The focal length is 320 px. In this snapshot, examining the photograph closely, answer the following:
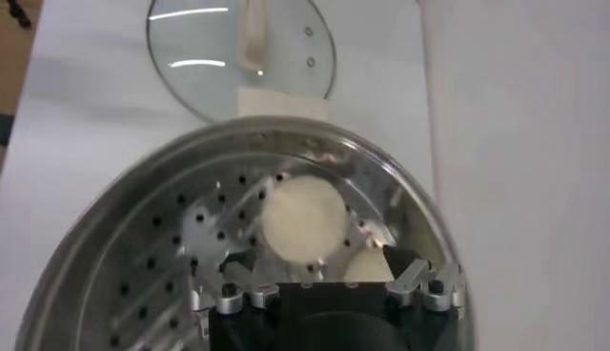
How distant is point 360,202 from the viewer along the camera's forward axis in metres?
0.308

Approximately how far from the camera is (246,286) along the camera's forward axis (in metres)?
0.156

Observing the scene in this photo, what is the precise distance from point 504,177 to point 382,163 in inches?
11.20

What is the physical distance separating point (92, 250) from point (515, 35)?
567 mm

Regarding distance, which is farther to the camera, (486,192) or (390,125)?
(390,125)

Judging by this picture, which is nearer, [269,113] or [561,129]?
[269,113]

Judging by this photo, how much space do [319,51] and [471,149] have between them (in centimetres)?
29.3

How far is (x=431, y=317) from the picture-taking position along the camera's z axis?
146 mm

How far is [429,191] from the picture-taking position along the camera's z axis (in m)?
0.536

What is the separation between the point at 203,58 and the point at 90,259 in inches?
13.28

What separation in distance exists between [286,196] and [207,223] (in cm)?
7.2

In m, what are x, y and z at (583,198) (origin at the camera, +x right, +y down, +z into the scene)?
(0.315, 0.020, 0.354)

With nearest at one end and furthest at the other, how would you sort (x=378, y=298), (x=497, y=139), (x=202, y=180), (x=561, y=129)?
(x=378, y=298), (x=202, y=180), (x=561, y=129), (x=497, y=139)

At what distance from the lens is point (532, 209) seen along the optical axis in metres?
0.404

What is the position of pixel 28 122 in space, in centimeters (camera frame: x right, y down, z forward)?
(-33.2, -7.0, 36.9)

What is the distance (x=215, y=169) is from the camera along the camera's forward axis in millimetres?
278

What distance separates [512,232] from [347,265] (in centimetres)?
27.3

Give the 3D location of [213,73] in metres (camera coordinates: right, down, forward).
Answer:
(-0.137, -0.156, 0.455)

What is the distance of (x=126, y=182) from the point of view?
0.203 meters

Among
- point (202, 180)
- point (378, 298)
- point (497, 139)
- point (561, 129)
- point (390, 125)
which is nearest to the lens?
point (378, 298)

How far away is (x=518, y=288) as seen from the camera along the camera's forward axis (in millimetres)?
408

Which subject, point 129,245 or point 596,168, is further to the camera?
point 596,168

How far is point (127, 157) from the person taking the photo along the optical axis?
39.5 centimetres
